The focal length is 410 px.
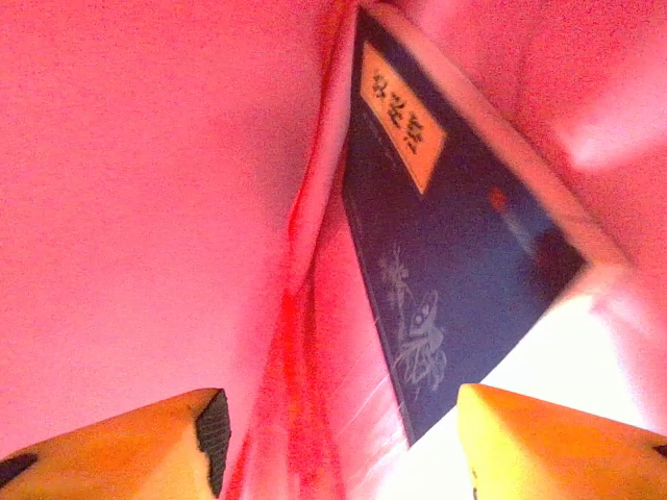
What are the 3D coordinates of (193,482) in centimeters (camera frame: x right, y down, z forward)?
(-2.6, 4.3, 7.4)

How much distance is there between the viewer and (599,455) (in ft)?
0.204

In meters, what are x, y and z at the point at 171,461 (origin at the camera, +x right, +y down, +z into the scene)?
(-0.027, 0.034, 0.065)

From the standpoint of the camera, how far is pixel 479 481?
0.267 ft

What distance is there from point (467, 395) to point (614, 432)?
1.06 inches

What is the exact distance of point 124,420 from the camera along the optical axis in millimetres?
75

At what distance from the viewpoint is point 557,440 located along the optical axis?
69 mm

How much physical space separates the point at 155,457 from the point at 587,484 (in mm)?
63

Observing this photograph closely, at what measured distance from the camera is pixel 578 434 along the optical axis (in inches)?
2.73

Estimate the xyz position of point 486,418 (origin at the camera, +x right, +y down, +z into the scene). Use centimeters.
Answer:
(2.9, 3.2, 7.7)

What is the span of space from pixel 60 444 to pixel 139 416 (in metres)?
0.013

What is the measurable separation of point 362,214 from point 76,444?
147 millimetres

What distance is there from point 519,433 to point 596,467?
11 millimetres

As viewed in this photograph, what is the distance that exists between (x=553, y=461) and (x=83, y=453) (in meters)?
0.073

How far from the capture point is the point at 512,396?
8.2 cm

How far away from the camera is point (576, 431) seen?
0.070 m

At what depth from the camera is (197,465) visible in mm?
76

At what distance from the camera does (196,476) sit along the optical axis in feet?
0.247
